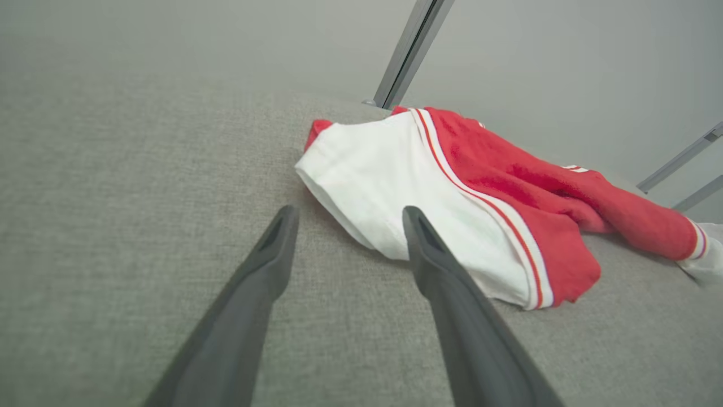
Q1. quick q: point (128, 292) farther from cam than the garment near (451, 192)?
A1. No.

Q2. Point (440, 42) from the garment near (451, 192), distance? Measure in meters.
A2. 0.476

Q3. Depth of point (499, 272) from the viewer? Measure in meters.
A3. 0.144

